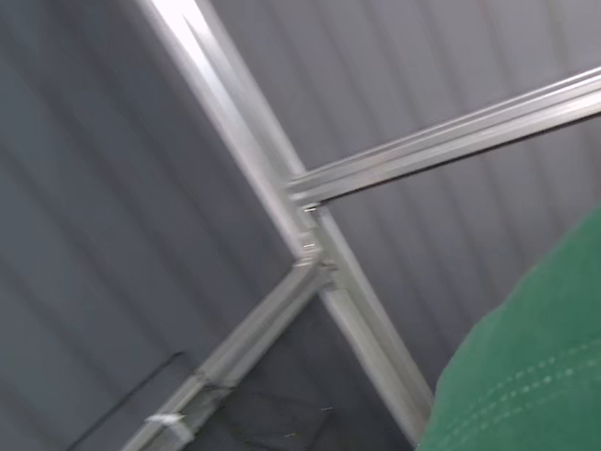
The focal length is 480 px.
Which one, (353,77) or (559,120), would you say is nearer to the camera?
(559,120)

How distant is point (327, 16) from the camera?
53.1 cm

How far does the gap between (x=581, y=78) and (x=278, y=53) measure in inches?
13.07

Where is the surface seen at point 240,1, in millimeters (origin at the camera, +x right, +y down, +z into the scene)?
(-53, -222, 587)

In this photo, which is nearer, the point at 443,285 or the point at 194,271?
the point at 194,271

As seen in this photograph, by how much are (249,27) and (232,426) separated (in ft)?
1.338

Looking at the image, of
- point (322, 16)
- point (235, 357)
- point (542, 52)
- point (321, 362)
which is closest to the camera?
point (542, 52)

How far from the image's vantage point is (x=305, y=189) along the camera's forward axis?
2.143ft

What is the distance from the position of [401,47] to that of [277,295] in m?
0.310

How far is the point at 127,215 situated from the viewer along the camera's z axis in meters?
0.544

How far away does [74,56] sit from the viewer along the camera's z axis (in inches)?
21.40

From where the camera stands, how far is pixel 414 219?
0.594 meters

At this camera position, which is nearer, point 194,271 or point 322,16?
point 322,16

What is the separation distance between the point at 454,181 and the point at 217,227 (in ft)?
0.898

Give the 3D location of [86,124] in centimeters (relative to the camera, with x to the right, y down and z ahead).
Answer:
(-18.2, -8.3, 53.7)

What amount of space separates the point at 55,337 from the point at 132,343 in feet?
0.198

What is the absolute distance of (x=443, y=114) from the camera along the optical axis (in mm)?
505

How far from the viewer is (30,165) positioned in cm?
49.9

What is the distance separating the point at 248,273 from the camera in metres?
0.623

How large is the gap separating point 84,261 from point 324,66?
293mm

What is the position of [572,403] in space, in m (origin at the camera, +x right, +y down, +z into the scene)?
(0.043, 0.027, 0.067)

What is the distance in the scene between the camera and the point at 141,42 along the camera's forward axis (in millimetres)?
593

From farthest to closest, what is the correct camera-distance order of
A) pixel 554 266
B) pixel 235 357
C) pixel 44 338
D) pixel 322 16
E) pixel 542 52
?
pixel 235 357, pixel 322 16, pixel 44 338, pixel 542 52, pixel 554 266
